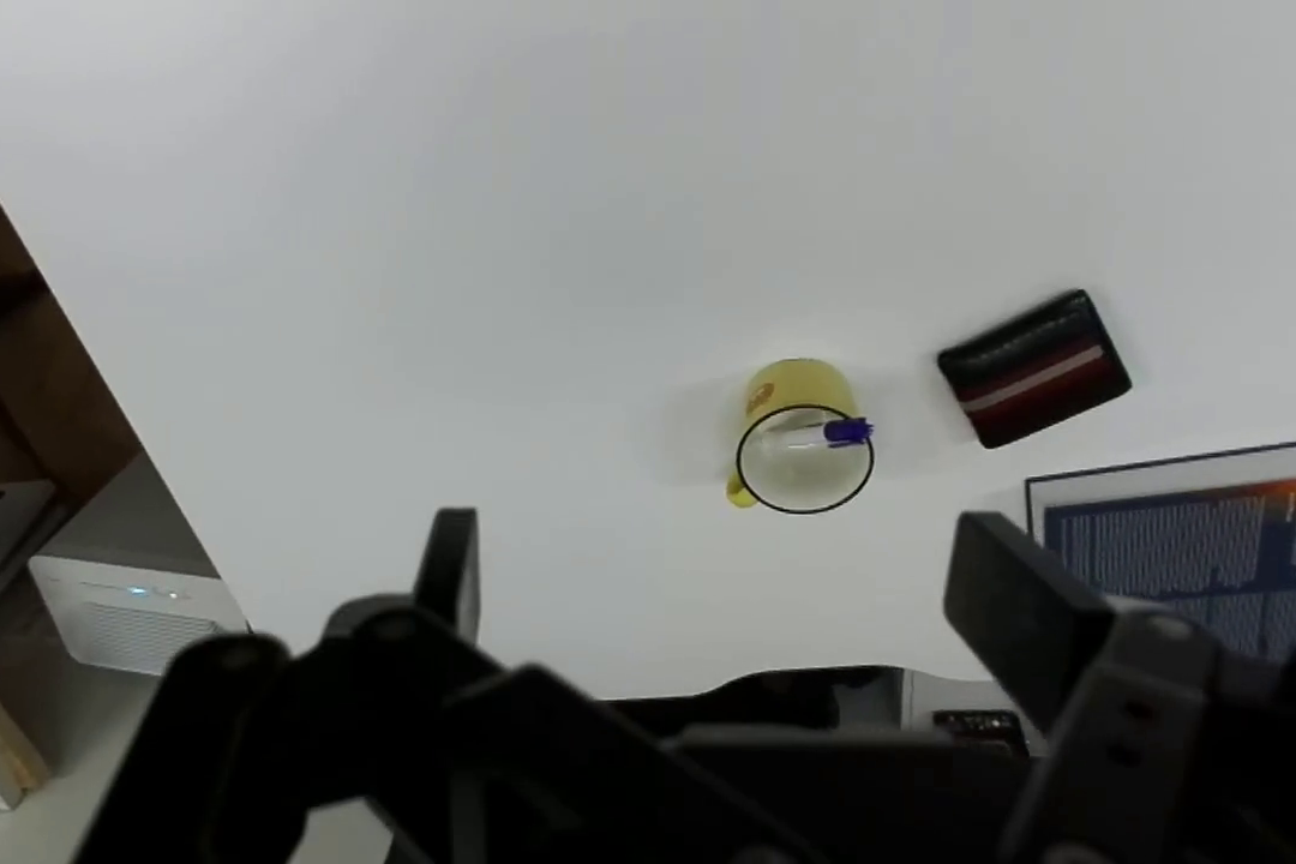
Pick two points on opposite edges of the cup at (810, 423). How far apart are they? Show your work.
Actual size ≈ 12.0 cm
Edge pixels: (792, 513), (823, 361)
Size in the image = √((823 − 792)² + (513 − 361)²) = 155 px
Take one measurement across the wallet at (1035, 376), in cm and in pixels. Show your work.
Actual size ≈ 8.5 cm
Edge pixels: (1010, 321), (1057, 422)
Size in the image = √((1057 − 1010)² + (422 − 321)²) = 111 px
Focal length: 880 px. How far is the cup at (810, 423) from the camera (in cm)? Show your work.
Distance from the camera = focal length × actual size / size in the image = 880 × 12.0 / 155 = 68.1 cm
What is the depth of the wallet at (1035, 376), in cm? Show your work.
Distance from the camera = focal length × actual size / size in the image = 880 × 8.5 / 111 = 67.4 cm
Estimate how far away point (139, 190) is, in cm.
71.0
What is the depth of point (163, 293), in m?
0.760
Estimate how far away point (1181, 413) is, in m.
0.666
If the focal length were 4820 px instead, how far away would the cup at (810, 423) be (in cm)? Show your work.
Distance from the camera = focal length × actual size / size in the image = 4820 × 12.0 / 155 = 373.2 cm
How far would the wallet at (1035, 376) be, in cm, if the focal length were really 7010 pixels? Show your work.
Distance from the camera = focal length × actual size / size in the image = 7010 × 8.5 / 111 = 536.8 cm
